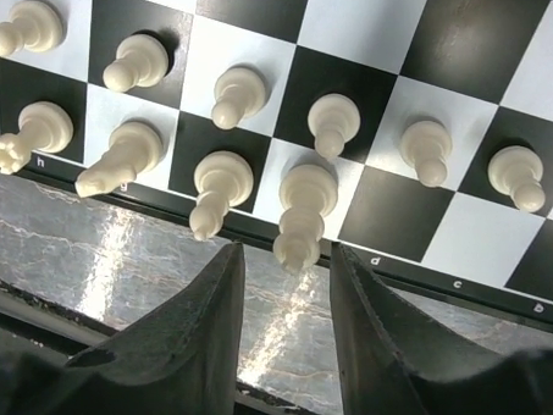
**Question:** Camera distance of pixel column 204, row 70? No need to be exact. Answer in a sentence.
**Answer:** The distance from the camera to pixel column 204, row 70 is 16 centimetres.

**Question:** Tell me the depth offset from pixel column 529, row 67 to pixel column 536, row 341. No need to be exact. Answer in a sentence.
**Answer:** Along the depth axis, pixel column 536, row 341 lies beyond pixel column 529, row 67 by 7 centimetres.

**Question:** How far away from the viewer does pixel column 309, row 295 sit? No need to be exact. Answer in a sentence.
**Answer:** The distance from the camera to pixel column 309, row 295 is 23 centimetres.

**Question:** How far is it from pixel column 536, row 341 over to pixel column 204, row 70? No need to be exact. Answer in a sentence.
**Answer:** The estimated distance from pixel column 204, row 70 to pixel column 536, row 341 is 17 centimetres.

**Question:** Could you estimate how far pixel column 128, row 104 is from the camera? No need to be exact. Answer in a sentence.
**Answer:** The range from the camera to pixel column 128, row 104 is 17 centimetres.

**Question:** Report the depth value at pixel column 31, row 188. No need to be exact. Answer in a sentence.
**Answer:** From the viewpoint of this photo, pixel column 31, row 188 is 22 centimetres away.

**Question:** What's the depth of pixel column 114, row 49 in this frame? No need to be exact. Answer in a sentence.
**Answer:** From the lens, pixel column 114, row 49 is about 16 centimetres away.

